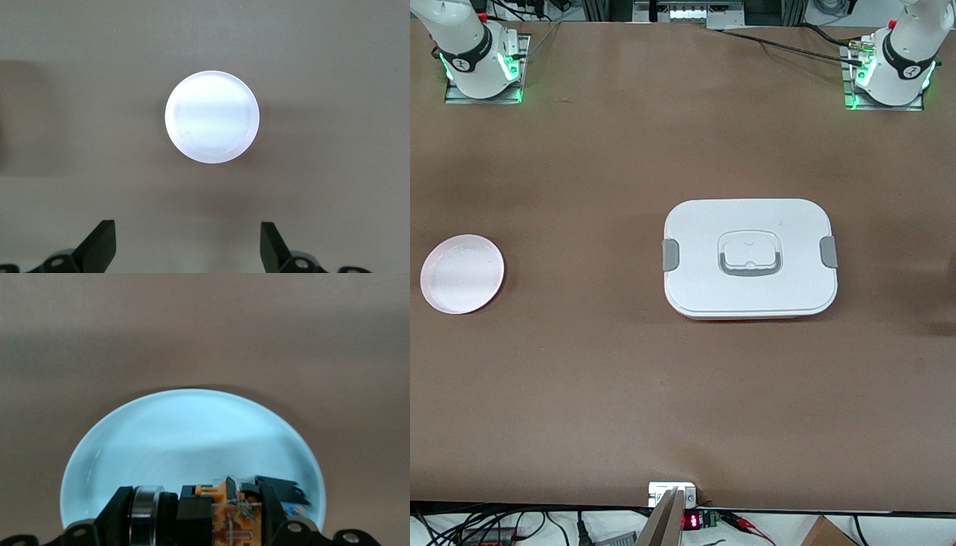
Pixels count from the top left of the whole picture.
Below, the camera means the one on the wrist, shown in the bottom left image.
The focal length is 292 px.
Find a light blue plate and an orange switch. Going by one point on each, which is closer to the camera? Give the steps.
Light blue plate: at (191, 429), depth ≈ 20.5 cm
Orange switch: at (235, 532), depth ≈ 13.9 cm
Depths: 13.9 < 20.5
Answer: orange switch
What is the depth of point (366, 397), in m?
0.205
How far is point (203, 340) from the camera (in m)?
0.193
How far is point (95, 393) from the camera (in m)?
0.200
